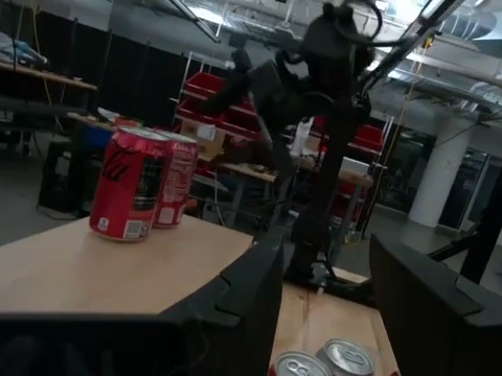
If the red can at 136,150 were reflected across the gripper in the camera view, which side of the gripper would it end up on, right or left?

right

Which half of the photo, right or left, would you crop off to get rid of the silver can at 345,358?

right

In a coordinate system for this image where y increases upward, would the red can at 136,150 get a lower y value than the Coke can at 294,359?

no

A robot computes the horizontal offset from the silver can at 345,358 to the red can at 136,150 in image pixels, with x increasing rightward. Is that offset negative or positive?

negative

